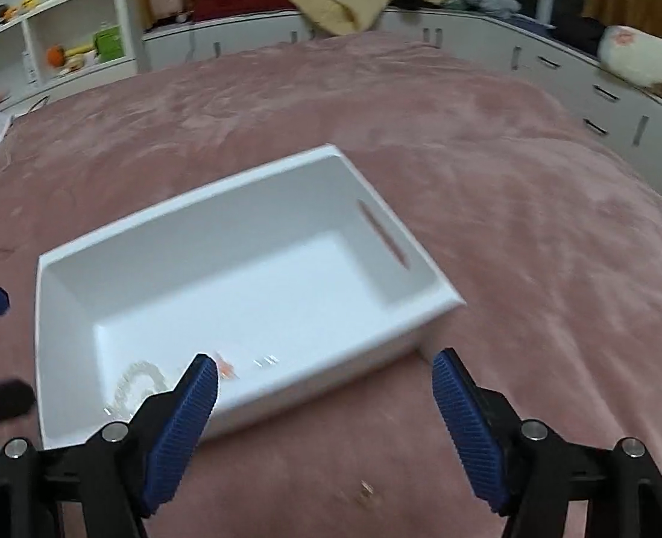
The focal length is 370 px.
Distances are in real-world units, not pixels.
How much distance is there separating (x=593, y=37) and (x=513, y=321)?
169.5 centimetres

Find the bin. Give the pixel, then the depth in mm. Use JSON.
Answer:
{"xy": [422, 275], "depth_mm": 258}

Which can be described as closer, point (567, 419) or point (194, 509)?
point (194, 509)

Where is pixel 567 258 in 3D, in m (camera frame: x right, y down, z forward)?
(0.278, -0.011, 0.374)

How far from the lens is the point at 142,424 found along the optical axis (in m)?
0.078

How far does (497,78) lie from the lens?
0.622m

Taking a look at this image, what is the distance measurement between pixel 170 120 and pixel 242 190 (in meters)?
0.485

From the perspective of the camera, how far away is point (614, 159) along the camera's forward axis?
538mm

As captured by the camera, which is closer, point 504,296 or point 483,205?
point 504,296

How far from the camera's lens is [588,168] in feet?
1.644

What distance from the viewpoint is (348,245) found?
375 mm

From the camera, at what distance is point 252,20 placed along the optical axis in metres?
1.326

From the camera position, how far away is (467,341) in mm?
311

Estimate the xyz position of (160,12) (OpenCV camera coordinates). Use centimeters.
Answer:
(-77.6, -116.2, 125.6)

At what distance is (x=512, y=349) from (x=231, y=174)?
0.388 m

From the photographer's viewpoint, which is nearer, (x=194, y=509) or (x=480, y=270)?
(x=194, y=509)

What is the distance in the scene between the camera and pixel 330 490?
0.764ft

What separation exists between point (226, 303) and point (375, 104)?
0.384m
